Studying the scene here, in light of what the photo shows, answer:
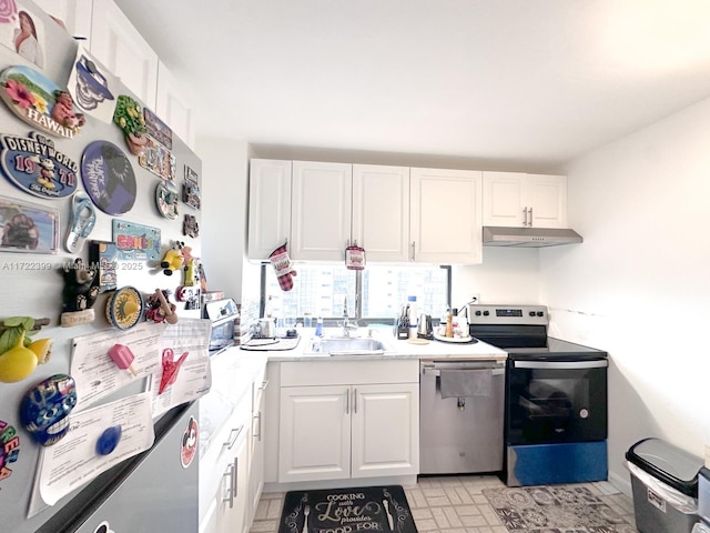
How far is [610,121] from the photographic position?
178 cm

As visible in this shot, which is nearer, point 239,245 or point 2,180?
point 2,180

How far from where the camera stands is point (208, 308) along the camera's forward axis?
1.63 m

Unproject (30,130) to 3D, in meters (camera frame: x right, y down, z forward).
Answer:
(-0.40, -0.17, 0.37)

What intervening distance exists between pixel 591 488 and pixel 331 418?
1.81m

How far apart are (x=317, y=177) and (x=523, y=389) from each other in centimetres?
205

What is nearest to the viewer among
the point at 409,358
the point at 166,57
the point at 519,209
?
the point at 166,57

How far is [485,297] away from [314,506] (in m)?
2.00

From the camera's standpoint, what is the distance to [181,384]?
0.70m

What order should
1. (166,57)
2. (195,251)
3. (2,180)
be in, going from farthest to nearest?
(166,57) > (195,251) > (2,180)

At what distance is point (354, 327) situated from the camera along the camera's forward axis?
2.46 m

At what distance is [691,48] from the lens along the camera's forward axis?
3.95 ft

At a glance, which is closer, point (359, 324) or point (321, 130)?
point (321, 130)

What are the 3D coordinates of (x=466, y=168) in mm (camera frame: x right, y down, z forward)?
(957, -843, 2543)

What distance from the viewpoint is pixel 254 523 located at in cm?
163

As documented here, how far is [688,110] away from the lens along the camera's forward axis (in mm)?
1613

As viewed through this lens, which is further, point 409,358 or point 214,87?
point 409,358

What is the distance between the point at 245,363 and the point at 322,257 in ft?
2.97

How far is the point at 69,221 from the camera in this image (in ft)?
1.37

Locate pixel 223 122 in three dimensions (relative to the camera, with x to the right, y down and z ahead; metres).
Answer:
(-0.83, -0.91, 1.87)

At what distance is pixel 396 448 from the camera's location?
1.92 meters

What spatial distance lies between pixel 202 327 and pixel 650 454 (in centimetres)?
230

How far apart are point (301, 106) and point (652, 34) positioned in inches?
60.4
